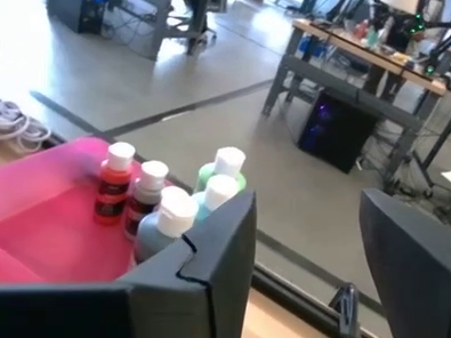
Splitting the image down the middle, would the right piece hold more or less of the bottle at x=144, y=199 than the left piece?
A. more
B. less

B. less

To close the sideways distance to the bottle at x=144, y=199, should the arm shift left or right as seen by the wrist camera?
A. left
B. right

A. left

